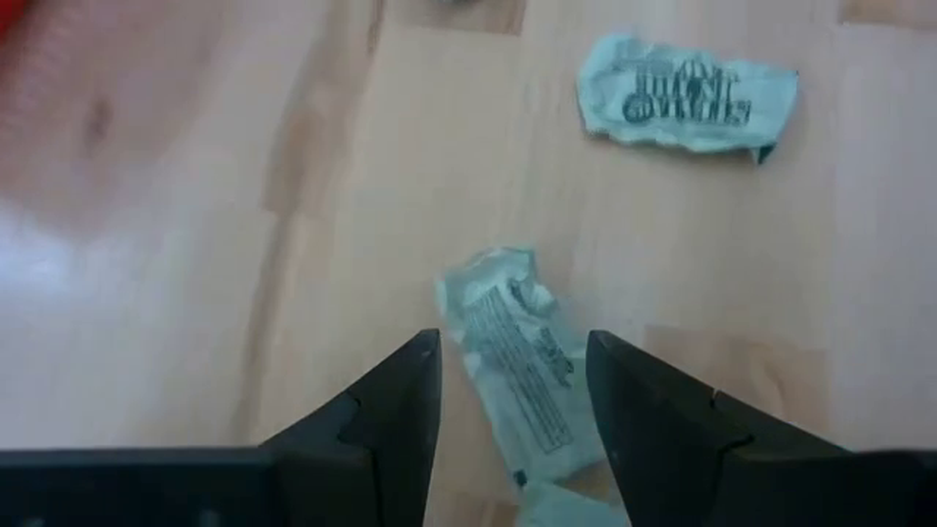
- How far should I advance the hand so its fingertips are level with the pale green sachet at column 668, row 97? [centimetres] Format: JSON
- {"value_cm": 3.7}
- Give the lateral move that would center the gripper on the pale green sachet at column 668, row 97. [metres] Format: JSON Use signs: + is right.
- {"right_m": 0.042}
